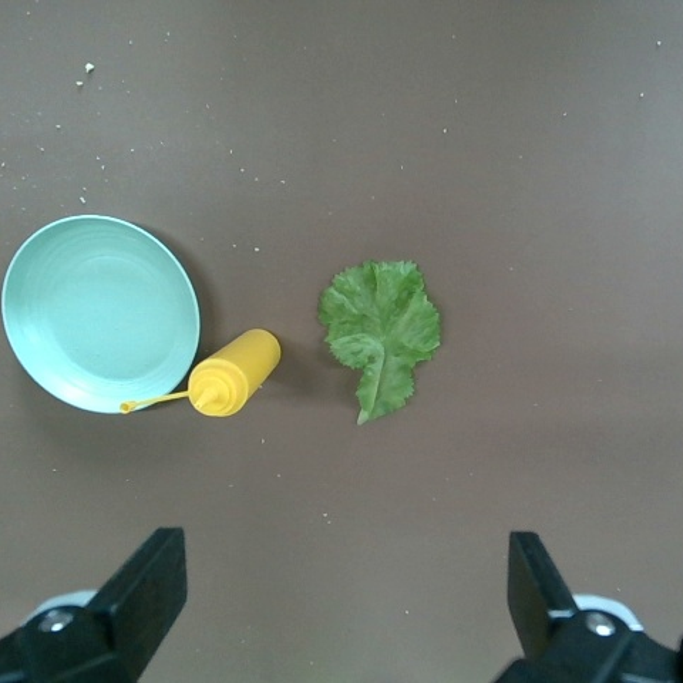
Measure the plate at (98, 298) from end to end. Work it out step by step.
True span ≈ 18.8 cm
Edges: (62, 219), (135, 398)
Span in the image = √((135 - 62)² + (398 - 219)²) = 193 px
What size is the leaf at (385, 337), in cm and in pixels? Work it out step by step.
True span ≈ 14.3 cm
Edges: (358, 266), (409, 397)
Span in the image = √((409 - 358)² + (397 - 266)²) = 141 px
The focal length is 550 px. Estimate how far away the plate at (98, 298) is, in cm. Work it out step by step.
Depth = focal length × true span / span in the image = 550 × 18.8 / 193 = 53.6 cm
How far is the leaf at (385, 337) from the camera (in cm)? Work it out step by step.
Depth = focal length × true span / span in the image = 550 × 14.3 / 141 = 55.8 cm
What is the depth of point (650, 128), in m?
0.514
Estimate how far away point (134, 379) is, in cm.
56.9
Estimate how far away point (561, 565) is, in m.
0.610
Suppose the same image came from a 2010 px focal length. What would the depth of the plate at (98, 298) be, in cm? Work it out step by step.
Depth = focal length × true span / span in the image = 2010 × 18.8 / 193 = 195.8 cm
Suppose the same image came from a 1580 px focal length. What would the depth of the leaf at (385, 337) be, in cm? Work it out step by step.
Depth = focal length × true span / span in the image = 1580 × 14.3 / 141 = 160.2 cm
